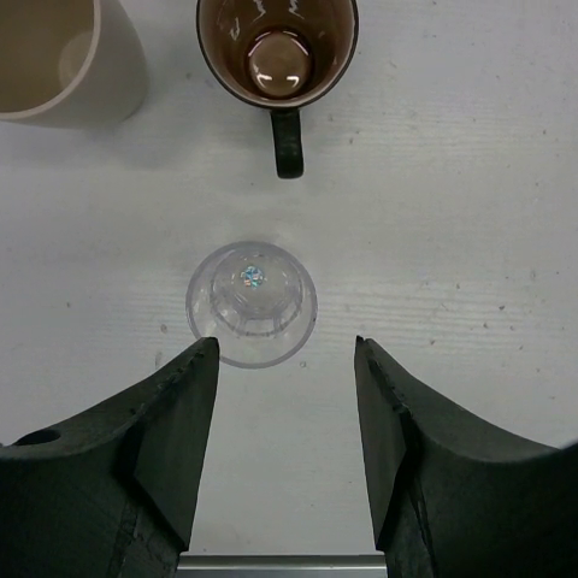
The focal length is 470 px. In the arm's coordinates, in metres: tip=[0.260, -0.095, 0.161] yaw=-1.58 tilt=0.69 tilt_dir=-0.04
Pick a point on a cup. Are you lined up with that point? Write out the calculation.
Cup: at (278, 53)
Going straight down, the gripper lands at: (285, 295)
Gap right in the picture ≈ -0.004 m
Gap up in the picture ≈ 0.141 m
Picture right, in the arm's axes = (cos(yaw), sin(yaw)) = (cos(-1.58), sin(-1.58)) = (-0.009, -1.000)
Picture up, in the arm's axes = (-sin(yaw), cos(yaw)) = (1.000, -0.009)
Move = gap right * picture right + gap up * picture up = -0.004 * (-0.009, -1.000) + 0.141 * (1.000, -0.009) = (0.141, 0.003) m
Goal = tip + move = (0.260, -0.095) + (0.141, 0.003) = (0.401, -0.092) m
Distance to move = sqrt(0.141^2 + 0.003^2) = 0.141 m
Lined up (within 0.02 m)? 0.141 >= 0.02, so no
